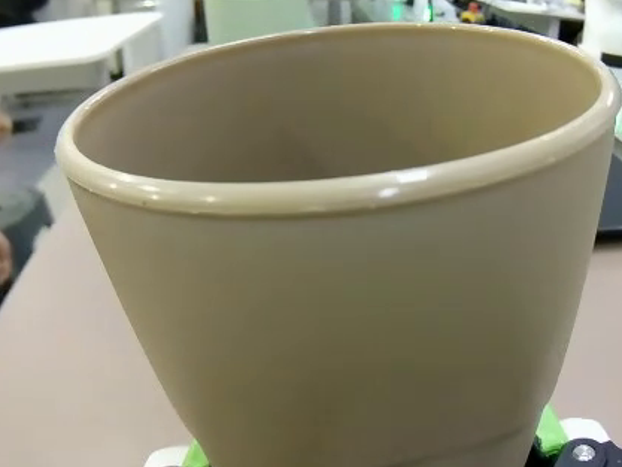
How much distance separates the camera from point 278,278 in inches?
2.21

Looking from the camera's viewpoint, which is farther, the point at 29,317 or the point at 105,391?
the point at 29,317

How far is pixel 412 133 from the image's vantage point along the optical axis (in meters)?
0.120

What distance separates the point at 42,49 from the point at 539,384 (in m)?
1.280

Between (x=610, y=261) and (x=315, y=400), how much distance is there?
1.198 feet

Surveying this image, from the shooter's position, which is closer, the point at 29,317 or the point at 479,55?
the point at 479,55

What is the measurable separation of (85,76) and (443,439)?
1170 mm

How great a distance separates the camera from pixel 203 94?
10.9 centimetres

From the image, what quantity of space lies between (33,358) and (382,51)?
0.863ft

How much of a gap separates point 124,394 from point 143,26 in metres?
1.240

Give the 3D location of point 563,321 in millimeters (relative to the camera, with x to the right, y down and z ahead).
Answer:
(37, 14, 74)

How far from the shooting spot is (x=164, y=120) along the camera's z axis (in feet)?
0.340

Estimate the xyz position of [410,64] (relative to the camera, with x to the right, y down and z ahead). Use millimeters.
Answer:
(22, -37, 113)

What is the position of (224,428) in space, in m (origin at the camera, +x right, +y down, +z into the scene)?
(-0.013, 0.029, 0.077)

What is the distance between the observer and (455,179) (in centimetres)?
5.2

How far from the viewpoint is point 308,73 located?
11.8 centimetres

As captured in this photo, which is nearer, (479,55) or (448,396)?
(448,396)

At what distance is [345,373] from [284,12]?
37.8 cm

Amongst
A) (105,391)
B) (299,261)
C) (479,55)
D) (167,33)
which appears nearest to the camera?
(299,261)

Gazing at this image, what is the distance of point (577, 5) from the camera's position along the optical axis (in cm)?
207.4

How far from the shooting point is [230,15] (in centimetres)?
38.9

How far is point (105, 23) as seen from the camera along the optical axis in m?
1.340

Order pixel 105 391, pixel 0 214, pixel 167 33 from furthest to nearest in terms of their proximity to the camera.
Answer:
pixel 167 33
pixel 0 214
pixel 105 391
